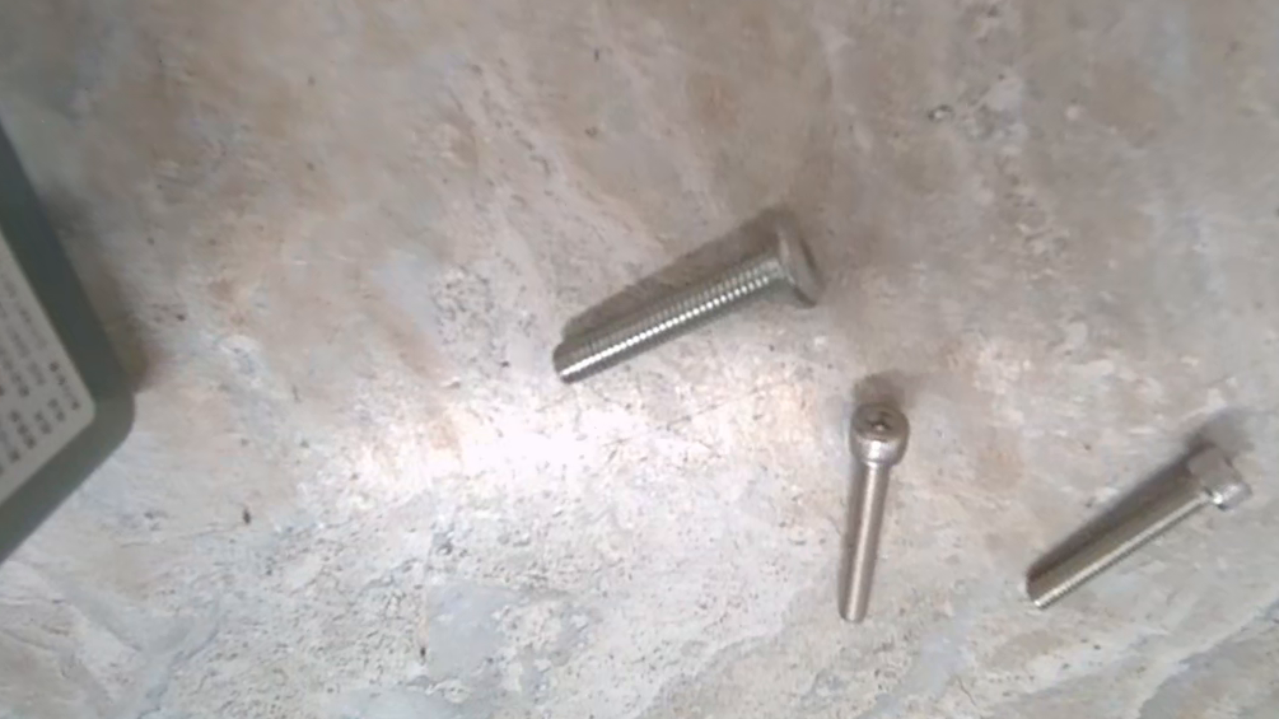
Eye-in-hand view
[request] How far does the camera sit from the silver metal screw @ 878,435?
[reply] Roughly 11.7 centimeters
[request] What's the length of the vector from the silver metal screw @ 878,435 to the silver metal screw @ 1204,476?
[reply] Roughly 4.8 centimeters
